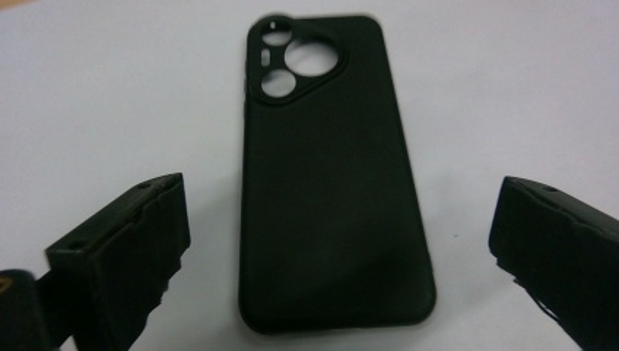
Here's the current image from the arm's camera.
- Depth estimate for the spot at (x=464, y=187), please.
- around 14.6 cm
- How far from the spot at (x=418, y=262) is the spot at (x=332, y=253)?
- around 3.4 cm
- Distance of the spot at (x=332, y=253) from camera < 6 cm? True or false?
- false
